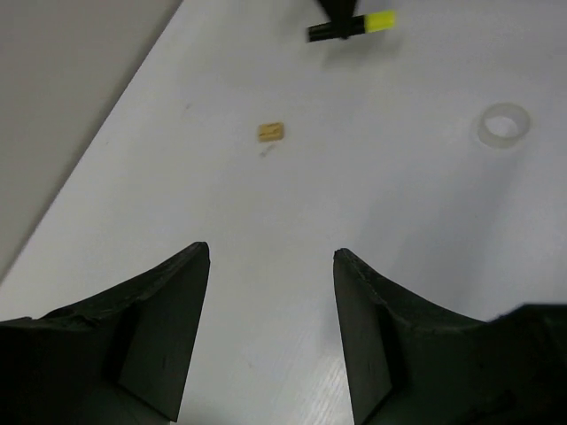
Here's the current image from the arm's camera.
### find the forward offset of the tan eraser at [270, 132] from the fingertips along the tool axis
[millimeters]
about 315 mm

